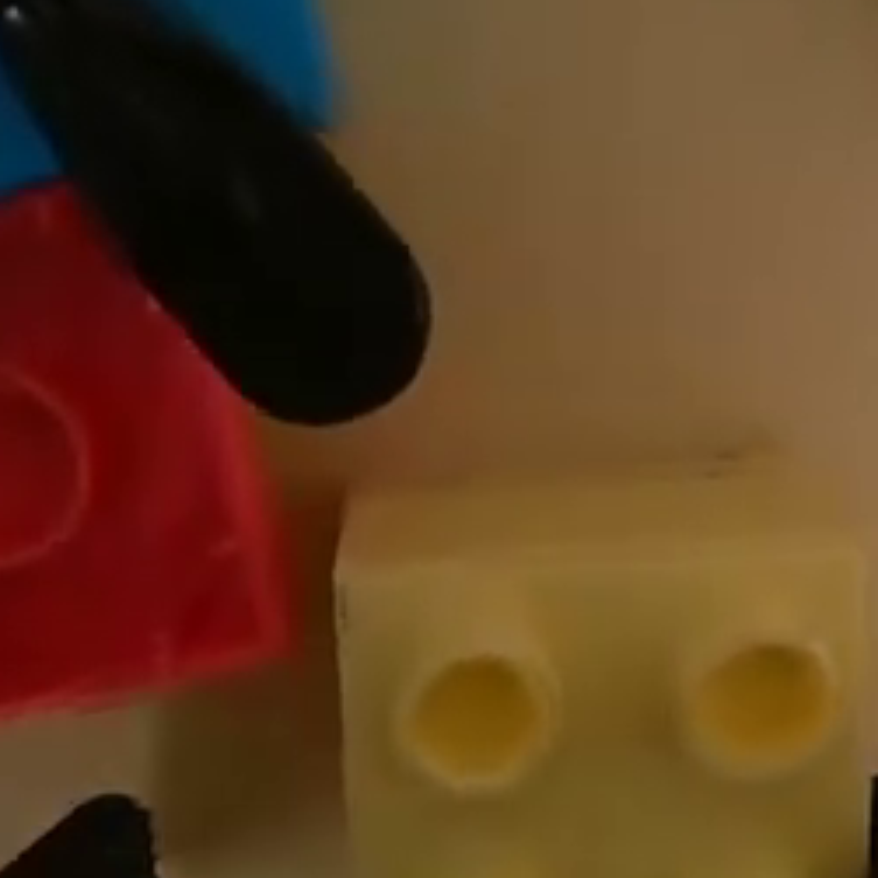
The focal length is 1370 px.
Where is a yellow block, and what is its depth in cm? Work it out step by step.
Location: (613, 816)
Edges: (348, 815), (868, 780)
Apparent size = √((868 − 348)² + (815 − 780)²) = 521 px
Actual size ≈ 3.2 cm
Depth = focal length × actual size / apparent size = 1370 × 3.2 / 521 = 8.4 cm
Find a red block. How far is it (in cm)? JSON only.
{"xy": [15, 533], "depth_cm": 8.7}
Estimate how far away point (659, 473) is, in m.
0.100
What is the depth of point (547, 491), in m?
0.097
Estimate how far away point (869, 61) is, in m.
0.095
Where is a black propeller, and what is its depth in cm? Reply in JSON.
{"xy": [190, 162], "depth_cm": 7.0}
